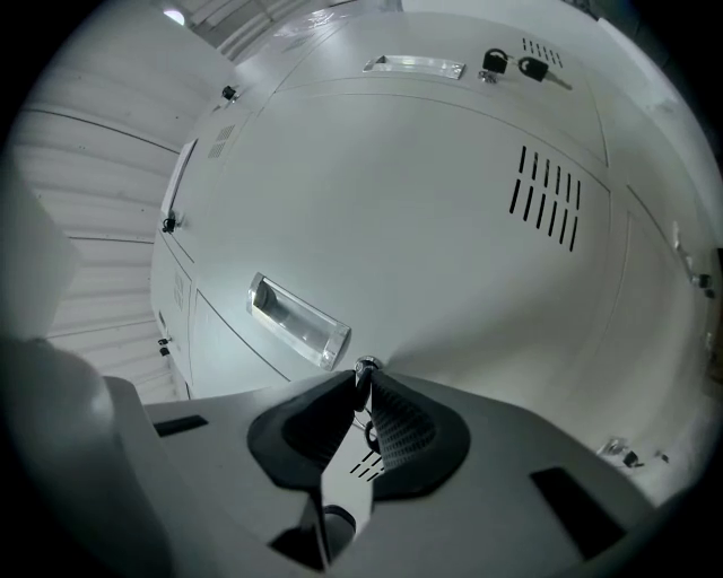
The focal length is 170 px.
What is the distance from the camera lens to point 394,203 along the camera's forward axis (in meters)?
0.109

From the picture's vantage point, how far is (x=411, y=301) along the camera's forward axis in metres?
0.109

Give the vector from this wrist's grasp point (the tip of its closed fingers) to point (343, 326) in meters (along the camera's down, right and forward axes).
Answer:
(-0.026, -0.008, 0.017)

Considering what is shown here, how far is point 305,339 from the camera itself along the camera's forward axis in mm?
135

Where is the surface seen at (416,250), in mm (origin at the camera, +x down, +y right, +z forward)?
(-26, 34, 106)

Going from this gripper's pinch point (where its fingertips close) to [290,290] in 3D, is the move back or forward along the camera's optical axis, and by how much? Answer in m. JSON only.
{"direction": "forward", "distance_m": 0.032}

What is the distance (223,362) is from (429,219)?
11.59 inches

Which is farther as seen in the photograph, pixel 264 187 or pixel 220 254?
pixel 220 254

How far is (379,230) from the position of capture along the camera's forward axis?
0.371 ft

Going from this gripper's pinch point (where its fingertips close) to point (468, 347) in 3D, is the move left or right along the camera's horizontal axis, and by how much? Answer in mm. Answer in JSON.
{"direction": "right", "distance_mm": 75}

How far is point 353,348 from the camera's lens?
123 mm

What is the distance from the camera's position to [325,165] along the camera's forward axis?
12.3cm

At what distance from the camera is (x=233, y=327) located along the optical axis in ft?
0.563

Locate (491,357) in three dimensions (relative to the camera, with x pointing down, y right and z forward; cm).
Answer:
(4.5, 8.6, 9.5)

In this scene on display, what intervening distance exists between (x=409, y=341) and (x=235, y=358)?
20.8 centimetres

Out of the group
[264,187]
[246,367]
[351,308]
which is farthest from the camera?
[246,367]

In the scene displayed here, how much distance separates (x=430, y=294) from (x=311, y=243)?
3.82 inches

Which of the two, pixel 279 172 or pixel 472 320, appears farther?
pixel 279 172

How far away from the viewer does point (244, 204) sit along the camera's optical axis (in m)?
0.156

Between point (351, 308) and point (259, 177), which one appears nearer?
point (351, 308)

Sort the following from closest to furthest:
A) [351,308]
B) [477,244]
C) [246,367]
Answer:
[477,244]
[351,308]
[246,367]

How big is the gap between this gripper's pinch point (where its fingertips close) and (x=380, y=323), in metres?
0.036

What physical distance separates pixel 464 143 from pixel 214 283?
0.302 metres

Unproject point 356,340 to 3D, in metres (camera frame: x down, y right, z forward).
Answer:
(0.037, -0.006, 0.122)

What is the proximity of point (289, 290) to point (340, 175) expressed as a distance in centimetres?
10.3

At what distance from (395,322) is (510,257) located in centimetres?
8.7

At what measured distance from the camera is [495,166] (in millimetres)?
87
